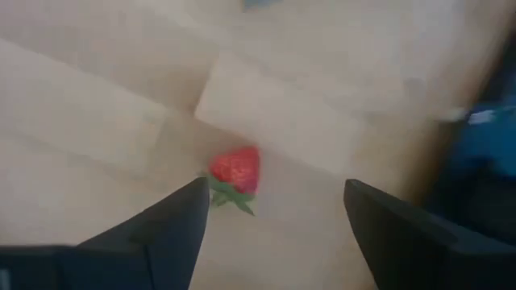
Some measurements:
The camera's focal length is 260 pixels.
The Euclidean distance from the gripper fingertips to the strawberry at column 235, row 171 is 0.04 m.
